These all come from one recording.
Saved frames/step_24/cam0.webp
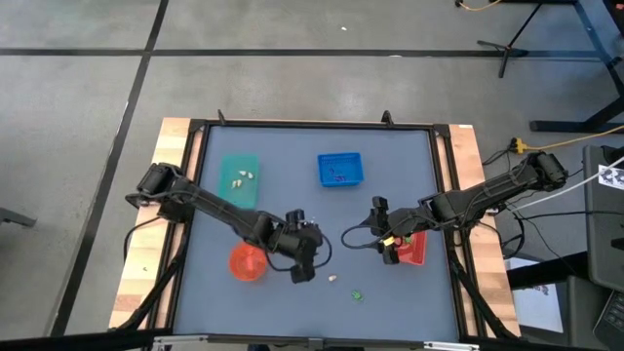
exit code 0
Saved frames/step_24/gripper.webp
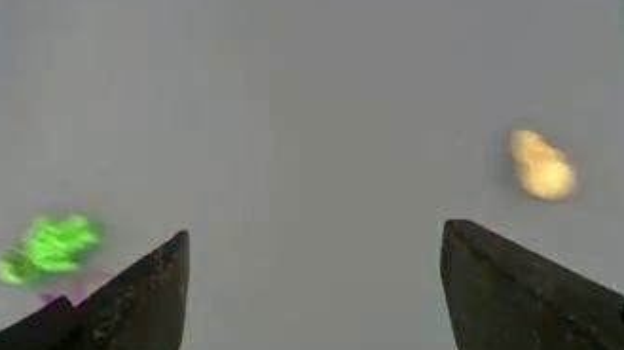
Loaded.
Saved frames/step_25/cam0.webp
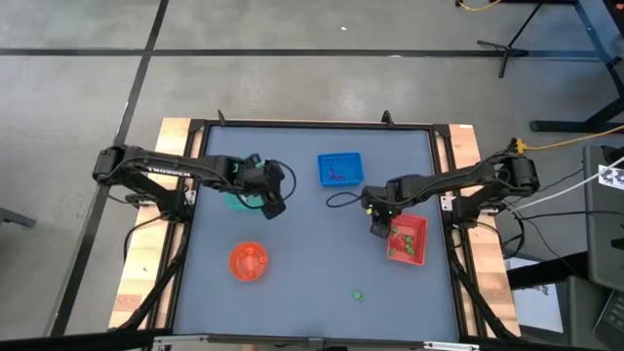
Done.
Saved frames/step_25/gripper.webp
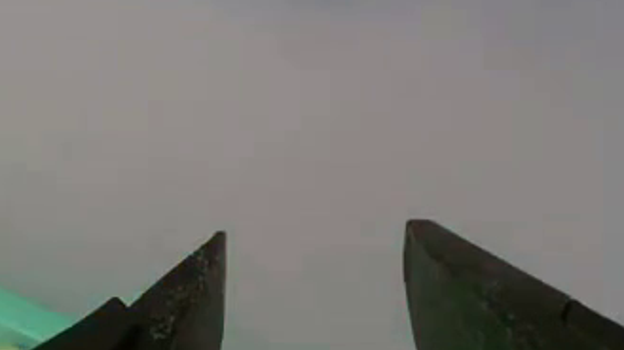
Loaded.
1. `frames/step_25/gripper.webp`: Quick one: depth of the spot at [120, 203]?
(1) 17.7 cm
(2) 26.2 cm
(2)
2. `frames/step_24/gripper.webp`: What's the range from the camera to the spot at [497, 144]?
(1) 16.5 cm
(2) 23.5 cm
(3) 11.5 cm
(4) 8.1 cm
(2)
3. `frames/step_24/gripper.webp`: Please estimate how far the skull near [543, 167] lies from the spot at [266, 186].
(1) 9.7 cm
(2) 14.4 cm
(1)
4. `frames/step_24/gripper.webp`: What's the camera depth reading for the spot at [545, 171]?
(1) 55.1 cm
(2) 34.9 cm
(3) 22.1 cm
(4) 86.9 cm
(3)
